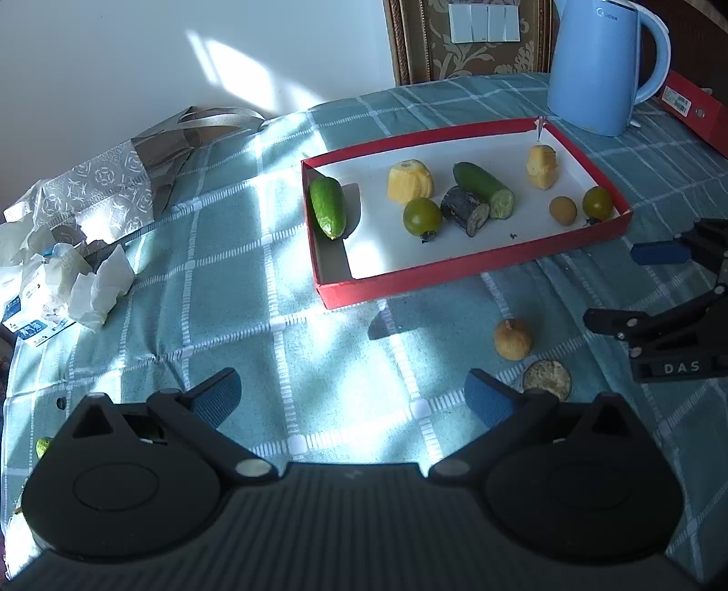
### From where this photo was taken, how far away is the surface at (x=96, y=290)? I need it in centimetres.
That's 27.7 cm.

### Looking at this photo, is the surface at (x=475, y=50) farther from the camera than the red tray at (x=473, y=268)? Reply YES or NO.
YES

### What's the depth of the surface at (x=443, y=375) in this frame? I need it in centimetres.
Roughly 23.1 cm.

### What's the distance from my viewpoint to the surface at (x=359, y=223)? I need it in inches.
12.9 in from the camera.

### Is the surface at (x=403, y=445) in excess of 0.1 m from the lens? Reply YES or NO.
YES

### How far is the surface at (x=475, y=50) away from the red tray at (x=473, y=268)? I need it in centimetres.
It's about 58.0 cm.

